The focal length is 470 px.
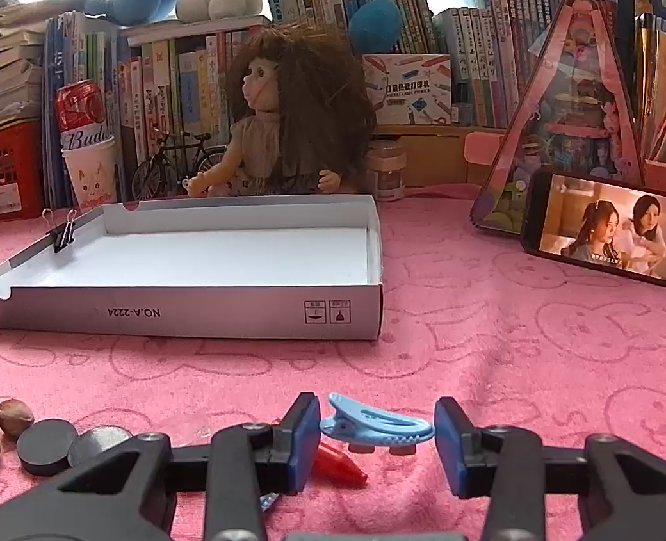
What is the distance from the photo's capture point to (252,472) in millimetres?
78

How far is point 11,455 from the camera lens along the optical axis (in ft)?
0.60

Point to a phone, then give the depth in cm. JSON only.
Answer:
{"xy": [616, 229], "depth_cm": 36.5}

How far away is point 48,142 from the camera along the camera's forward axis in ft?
2.05

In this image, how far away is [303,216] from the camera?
1.599ft

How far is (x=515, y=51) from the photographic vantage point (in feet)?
1.94

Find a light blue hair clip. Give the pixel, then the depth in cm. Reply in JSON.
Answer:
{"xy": [376, 427], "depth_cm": 14.3}

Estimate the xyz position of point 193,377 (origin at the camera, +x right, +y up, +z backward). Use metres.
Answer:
(-0.078, -0.058, -0.250)

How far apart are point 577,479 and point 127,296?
26.6 centimetres

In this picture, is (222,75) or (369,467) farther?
(222,75)

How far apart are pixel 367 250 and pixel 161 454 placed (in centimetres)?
35.2

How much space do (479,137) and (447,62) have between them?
177mm

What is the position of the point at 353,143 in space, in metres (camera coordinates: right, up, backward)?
(0.022, 0.144, -0.528)

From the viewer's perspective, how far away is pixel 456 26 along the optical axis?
0.58 meters

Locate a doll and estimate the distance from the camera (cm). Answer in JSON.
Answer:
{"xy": [292, 120], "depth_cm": 51.5}

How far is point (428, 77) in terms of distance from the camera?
0.59 metres

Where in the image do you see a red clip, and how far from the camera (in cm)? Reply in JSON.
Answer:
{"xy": [341, 463], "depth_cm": 17.8}

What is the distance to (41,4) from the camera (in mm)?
563

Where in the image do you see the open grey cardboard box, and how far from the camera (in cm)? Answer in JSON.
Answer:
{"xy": [190, 319], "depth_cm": 28.2}

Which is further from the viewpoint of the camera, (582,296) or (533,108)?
(533,108)

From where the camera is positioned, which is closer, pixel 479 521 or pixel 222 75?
pixel 479 521

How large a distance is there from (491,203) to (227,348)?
0.31m
